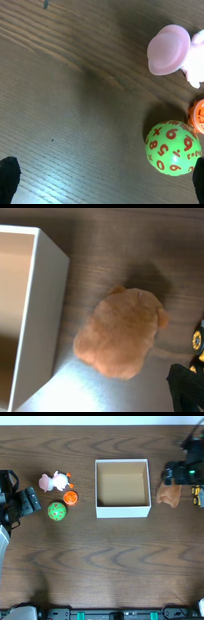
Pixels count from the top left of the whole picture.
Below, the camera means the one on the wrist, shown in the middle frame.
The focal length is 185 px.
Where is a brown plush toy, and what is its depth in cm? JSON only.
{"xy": [119, 338], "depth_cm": 17.1}
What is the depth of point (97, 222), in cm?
26.5
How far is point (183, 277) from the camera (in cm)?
23.9
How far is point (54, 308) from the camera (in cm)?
24.9
